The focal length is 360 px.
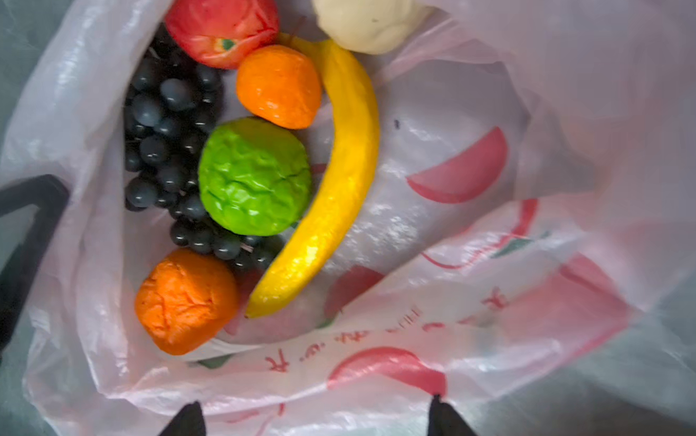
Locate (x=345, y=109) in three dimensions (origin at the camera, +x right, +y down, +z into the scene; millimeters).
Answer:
(-2, -60, 212)

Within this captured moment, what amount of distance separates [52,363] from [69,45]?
161 mm

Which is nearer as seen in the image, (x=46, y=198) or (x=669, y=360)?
(x=46, y=198)

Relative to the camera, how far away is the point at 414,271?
0.209m

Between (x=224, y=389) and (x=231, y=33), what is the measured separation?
18.7 cm

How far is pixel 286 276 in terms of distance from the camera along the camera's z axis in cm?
22.8

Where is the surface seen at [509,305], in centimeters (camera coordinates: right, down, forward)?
(7.5, 3.9, 17.7)

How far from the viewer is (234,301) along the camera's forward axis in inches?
9.50

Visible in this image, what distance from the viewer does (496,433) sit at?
242 millimetres

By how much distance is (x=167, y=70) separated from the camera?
21.7cm

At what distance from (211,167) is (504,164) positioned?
174mm

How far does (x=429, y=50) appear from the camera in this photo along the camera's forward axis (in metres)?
0.229

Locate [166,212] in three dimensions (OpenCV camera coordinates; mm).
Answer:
(-135, -4, 251)

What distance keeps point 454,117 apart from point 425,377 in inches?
5.73

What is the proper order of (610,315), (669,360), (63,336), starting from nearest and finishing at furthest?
(610,315) < (63,336) < (669,360)

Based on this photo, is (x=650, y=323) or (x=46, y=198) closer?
(x=46, y=198)

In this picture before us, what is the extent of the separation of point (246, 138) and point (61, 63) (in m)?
0.090

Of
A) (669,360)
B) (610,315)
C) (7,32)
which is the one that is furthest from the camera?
(7,32)

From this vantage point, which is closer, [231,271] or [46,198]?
[46,198]

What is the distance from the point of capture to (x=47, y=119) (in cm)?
15.8

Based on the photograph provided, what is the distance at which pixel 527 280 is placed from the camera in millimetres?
180

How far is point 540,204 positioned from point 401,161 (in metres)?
0.085

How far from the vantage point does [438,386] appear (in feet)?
0.535
